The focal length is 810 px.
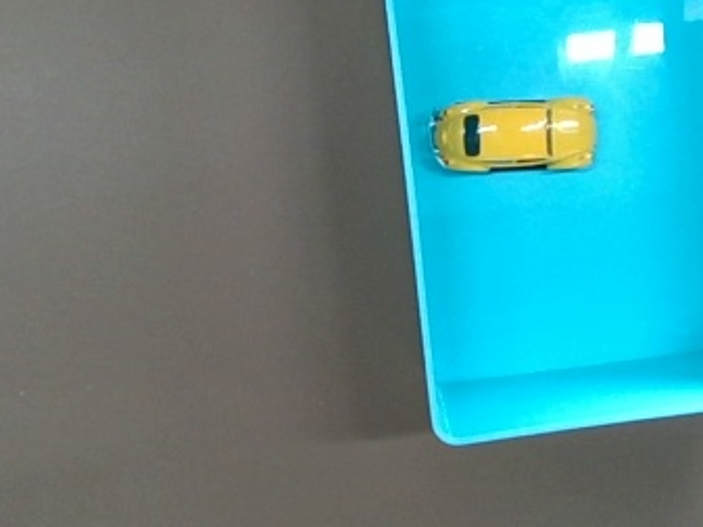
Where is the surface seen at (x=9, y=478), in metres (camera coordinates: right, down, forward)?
(-0.240, 0.151, 0.565)

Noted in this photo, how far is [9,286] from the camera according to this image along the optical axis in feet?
1.81

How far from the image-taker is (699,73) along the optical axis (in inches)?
21.51

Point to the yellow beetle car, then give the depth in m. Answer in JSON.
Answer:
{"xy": [512, 136], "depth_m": 0.513}

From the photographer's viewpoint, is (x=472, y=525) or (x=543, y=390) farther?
(x=472, y=525)

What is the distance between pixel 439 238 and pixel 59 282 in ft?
0.86

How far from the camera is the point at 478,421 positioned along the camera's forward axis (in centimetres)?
48.1

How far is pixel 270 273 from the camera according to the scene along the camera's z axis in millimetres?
556

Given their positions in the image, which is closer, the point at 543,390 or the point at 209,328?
the point at 543,390

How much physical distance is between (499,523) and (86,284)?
0.34 meters

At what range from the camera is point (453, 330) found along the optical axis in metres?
0.56

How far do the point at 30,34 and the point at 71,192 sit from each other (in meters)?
0.11

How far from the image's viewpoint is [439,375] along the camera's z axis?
22.21 inches

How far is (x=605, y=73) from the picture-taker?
21.55 inches

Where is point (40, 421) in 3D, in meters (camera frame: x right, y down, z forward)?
(-0.217, 0.110, 0.562)

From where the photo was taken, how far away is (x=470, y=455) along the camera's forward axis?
57.1 cm

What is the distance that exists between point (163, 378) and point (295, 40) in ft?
0.81
